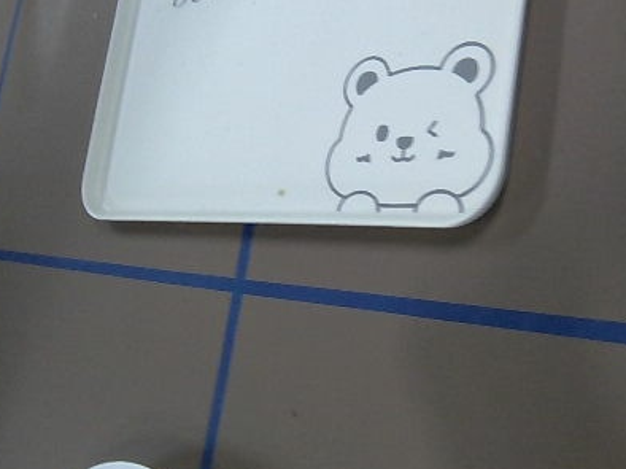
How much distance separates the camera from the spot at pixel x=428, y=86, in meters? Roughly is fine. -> 0.44 meters
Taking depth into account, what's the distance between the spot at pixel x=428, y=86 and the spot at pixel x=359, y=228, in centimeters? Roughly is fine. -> 9 centimeters
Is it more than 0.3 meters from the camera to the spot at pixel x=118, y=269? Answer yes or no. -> yes
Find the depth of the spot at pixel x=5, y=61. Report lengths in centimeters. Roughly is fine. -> 79 centimeters
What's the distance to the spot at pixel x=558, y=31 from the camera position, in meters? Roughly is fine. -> 0.40 meters
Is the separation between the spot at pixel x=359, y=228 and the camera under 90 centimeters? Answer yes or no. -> yes
